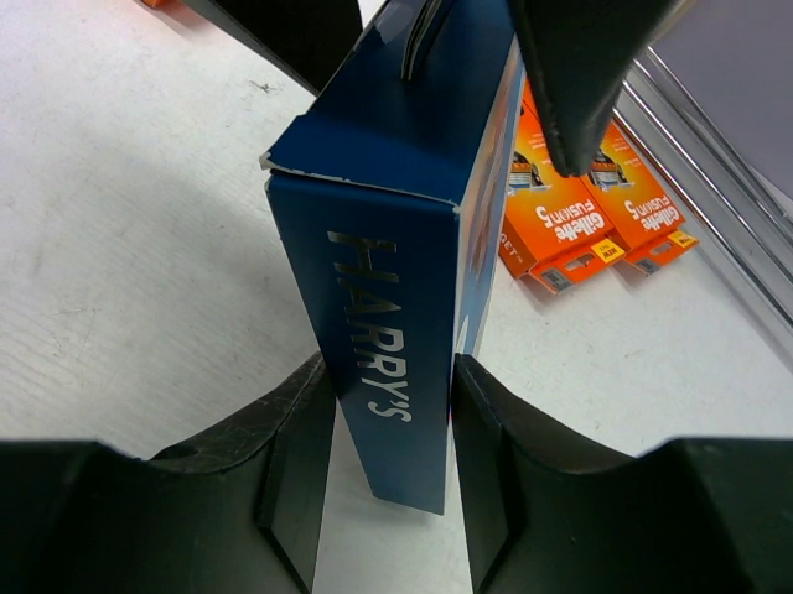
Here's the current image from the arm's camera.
the box near x=387, y=191 range from camera - 7.5 cm
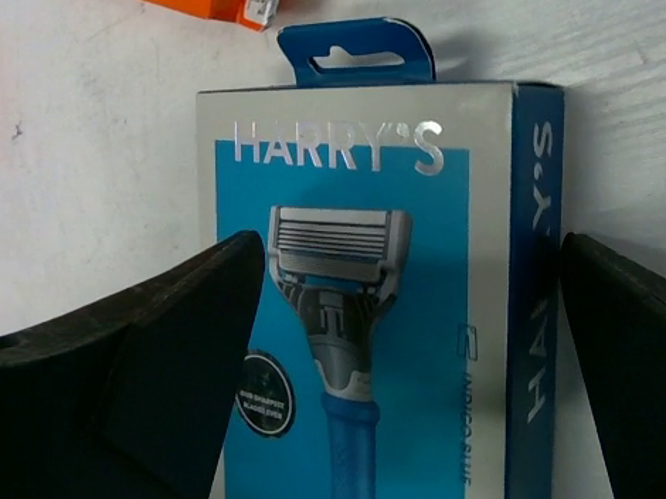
the box near x=401, y=203 range from camera - 13.5 cm
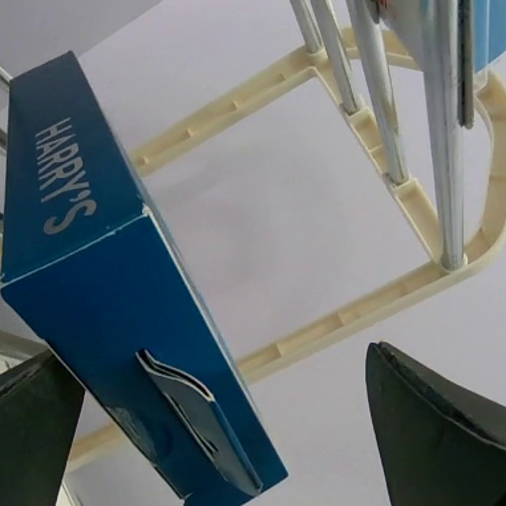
the blue pack near x=93, y=276 range from camera - 10.1 cm
